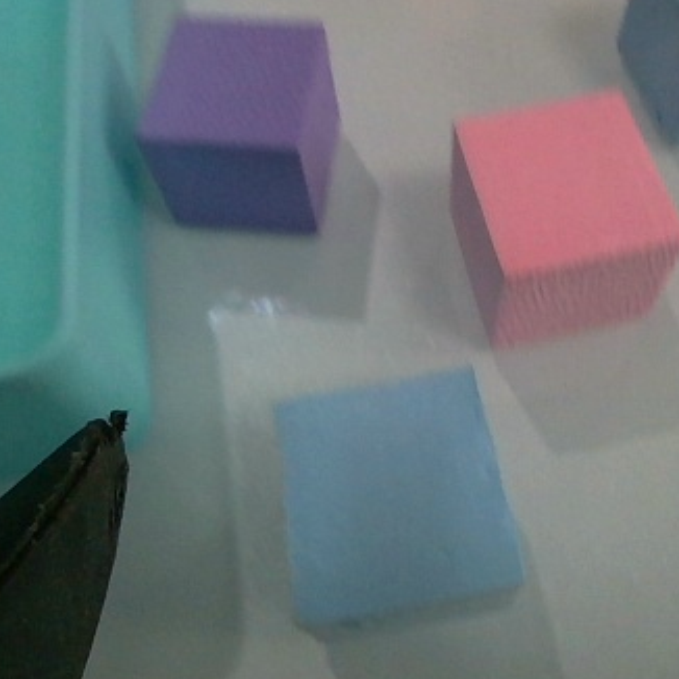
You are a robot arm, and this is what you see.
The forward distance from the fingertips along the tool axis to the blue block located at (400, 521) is 7.3 cm.
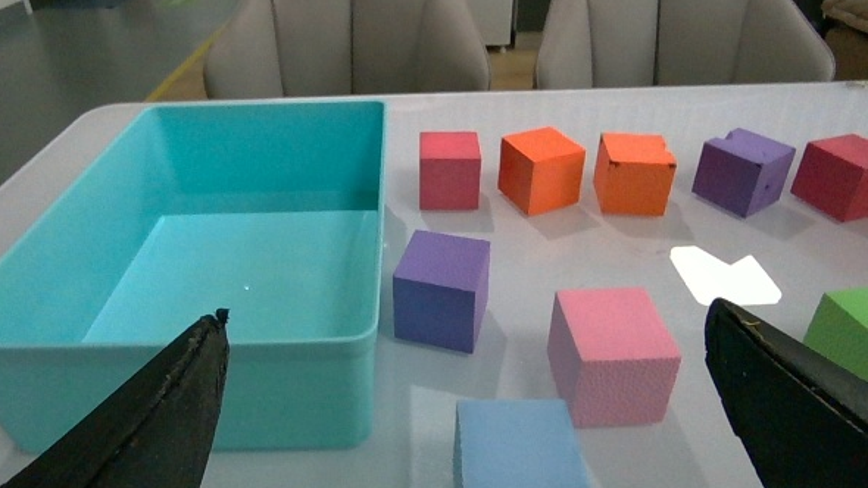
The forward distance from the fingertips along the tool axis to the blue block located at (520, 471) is 9.7 cm.
